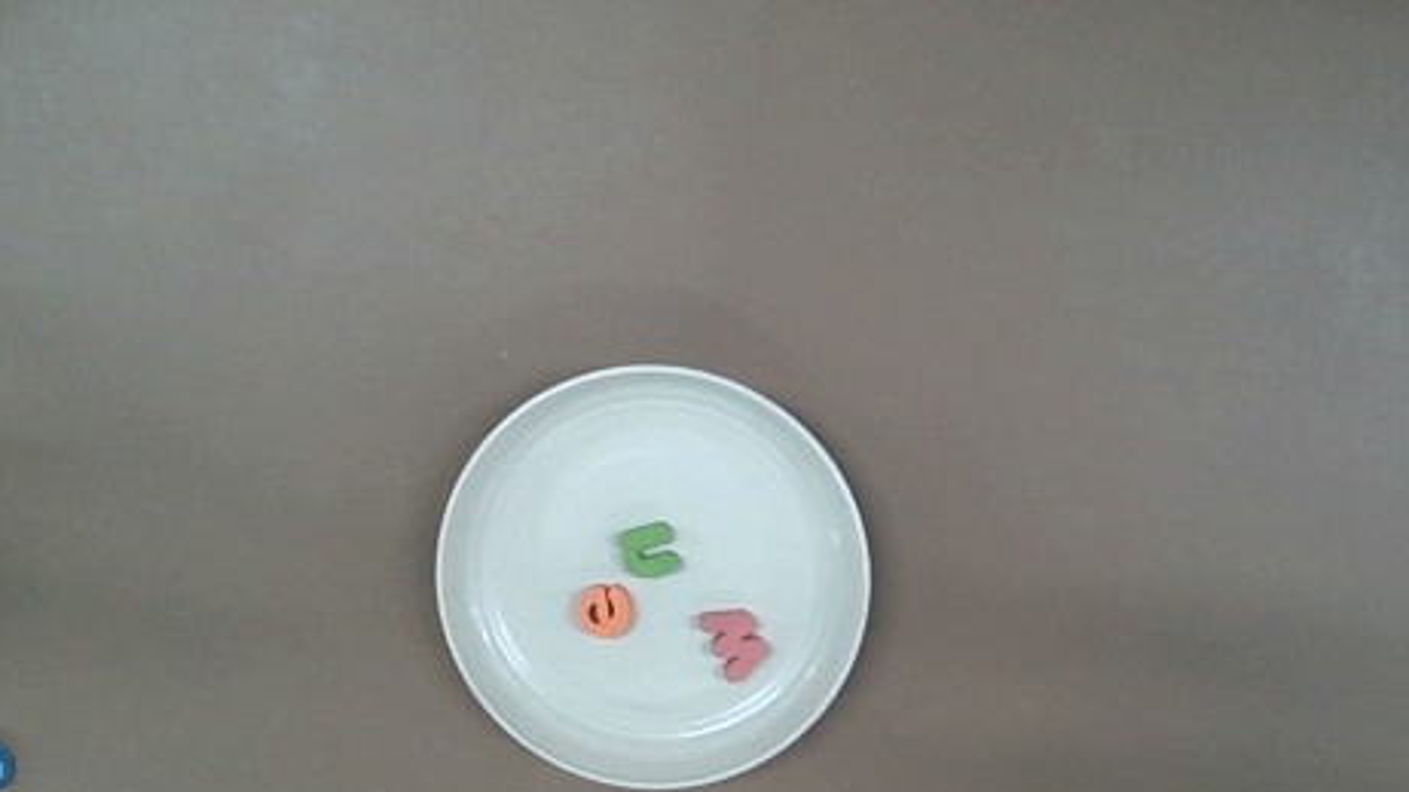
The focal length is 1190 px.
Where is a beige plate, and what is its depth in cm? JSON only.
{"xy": [499, 652], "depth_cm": 56.3}
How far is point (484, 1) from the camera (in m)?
0.53
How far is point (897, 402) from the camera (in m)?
0.55
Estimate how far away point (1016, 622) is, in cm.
56.2
